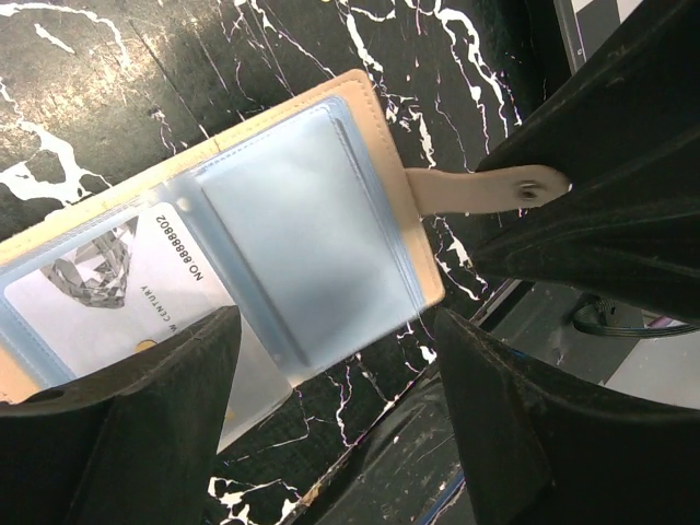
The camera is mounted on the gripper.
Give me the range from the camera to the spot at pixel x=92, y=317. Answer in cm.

13.7 cm.

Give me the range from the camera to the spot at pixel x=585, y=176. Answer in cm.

13.7 cm.

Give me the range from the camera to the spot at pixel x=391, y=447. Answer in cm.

22.8 cm.

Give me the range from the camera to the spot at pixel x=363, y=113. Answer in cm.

15.2 cm.

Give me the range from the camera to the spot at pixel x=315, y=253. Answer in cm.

15.9 cm.

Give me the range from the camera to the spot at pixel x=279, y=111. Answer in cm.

14.9 cm.

